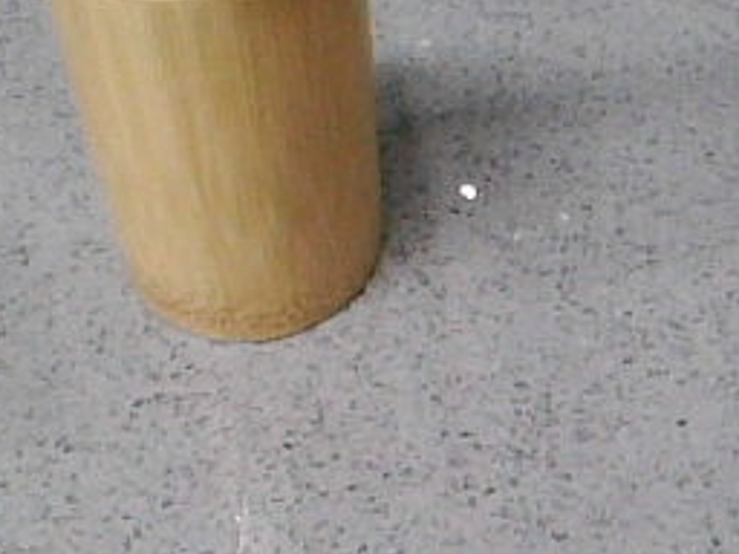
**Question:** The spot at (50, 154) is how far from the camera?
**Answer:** 46.9 centimeters

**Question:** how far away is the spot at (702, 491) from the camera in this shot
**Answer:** 37.6 centimeters

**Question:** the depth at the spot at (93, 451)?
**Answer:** 39.3 centimeters

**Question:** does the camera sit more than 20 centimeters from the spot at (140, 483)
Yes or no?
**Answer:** yes

